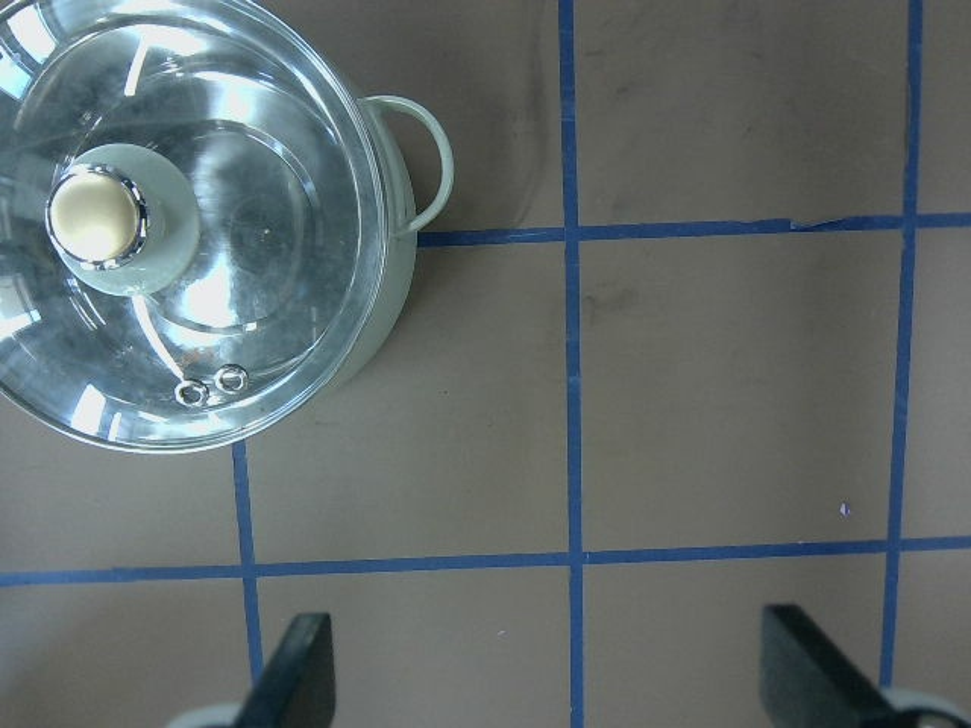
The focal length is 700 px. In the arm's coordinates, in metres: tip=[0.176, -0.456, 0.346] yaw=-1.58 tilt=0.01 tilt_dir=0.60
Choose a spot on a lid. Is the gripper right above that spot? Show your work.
Lid: pixel (193, 226)
Going straight down, the gripper lands at: (509, 403)
Gap right in the image ≈ -0.151 m
Gap up in the image ≈ 0.110 m
Image right, in the arm's axes = (cos(yaw), sin(yaw)) = (cos(-1.58), sin(-1.58)) = (-0.009, -1.000)
Image up, in the arm's axes = (-sin(yaw), cos(yaw)) = (1.000, -0.009)
Move = gap right × image right + gap up × image up = -0.151 × (-0.009, -1.000) + 0.110 × (1.000, -0.009) = (0.111, 0.150) m
New position = tip + move = (0.176, -0.456) + (0.111, 0.150) = (0.287, -0.306) m
Length of the move = √(0.111² + 0.150²) = 0.187 m
Lined up (within 0.02 m)? 0.187 ≥ 0.02, so no
